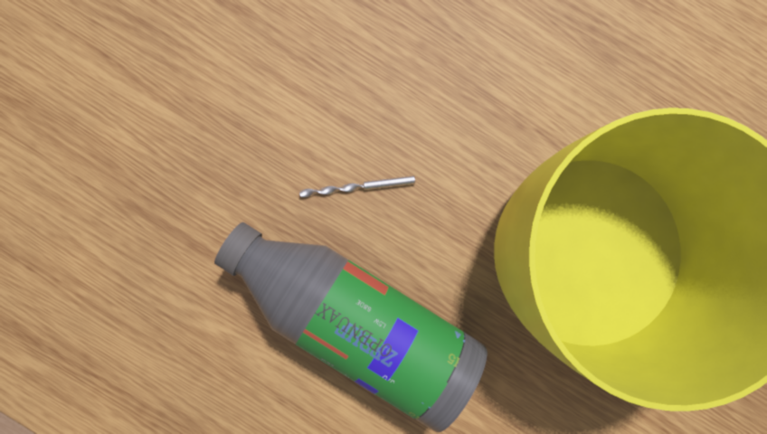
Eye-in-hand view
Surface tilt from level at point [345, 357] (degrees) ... 34
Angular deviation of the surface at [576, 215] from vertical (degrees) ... 90
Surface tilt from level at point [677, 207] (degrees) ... 80
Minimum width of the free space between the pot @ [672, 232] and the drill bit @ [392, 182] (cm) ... 6
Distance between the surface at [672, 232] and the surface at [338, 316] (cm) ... 23
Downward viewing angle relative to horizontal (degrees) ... 87
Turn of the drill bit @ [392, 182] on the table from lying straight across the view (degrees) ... 7
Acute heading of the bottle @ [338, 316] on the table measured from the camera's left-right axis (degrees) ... 32
